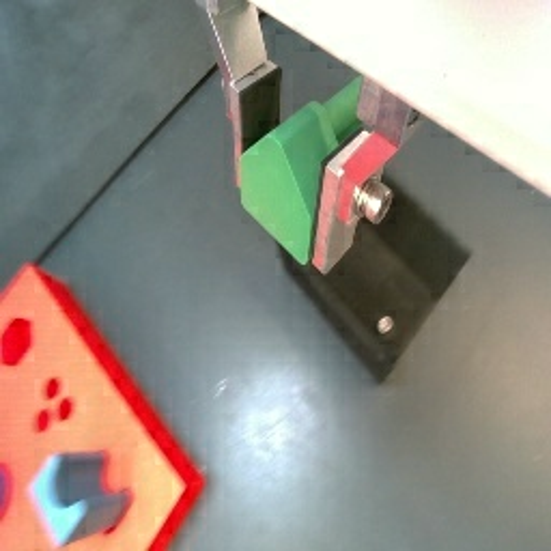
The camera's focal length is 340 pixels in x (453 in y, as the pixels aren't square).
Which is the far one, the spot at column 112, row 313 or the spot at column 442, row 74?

The spot at column 112, row 313

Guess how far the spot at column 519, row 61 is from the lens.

About 0.061 meters

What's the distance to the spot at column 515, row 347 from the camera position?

About 0.279 meters

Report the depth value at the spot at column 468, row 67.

About 0.063 meters

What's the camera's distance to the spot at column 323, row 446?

About 0.284 meters

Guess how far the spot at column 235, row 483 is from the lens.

About 0.289 meters

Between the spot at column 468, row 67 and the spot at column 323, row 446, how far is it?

About 0.260 meters

